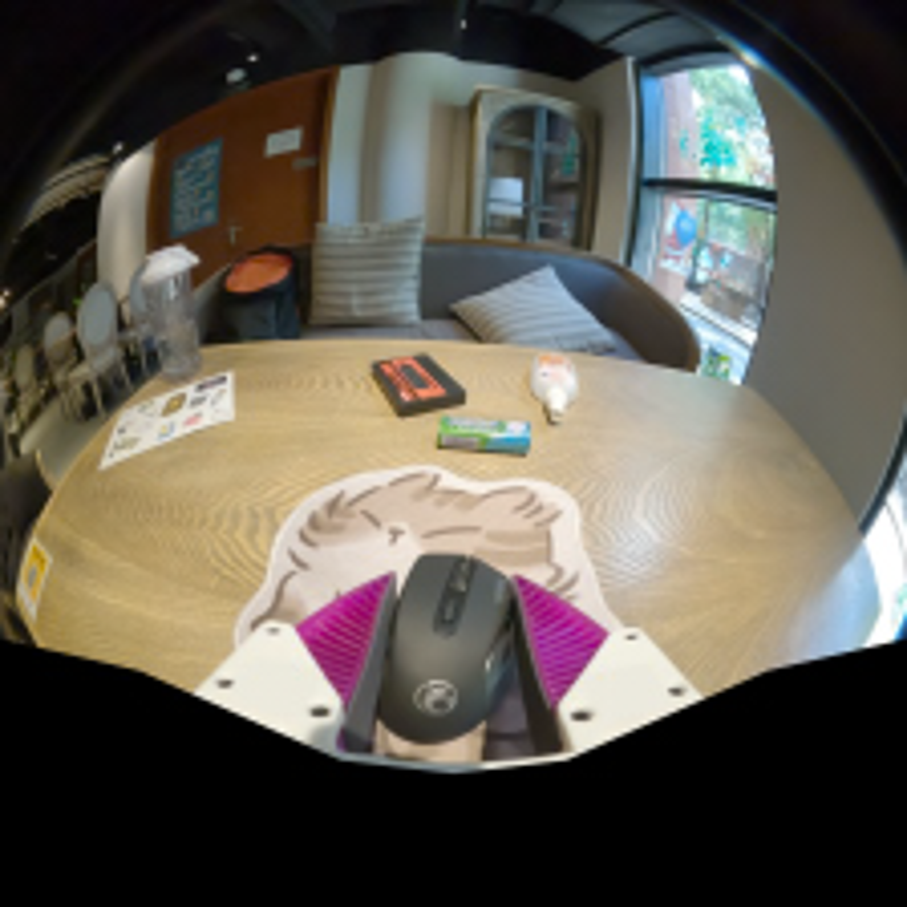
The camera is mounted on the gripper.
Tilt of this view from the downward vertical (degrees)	52 deg
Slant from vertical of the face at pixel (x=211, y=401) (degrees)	90 deg
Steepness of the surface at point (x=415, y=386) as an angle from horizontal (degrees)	2 deg
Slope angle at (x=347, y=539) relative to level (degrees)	0 deg
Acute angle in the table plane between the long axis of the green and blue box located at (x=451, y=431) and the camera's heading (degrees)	86 deg
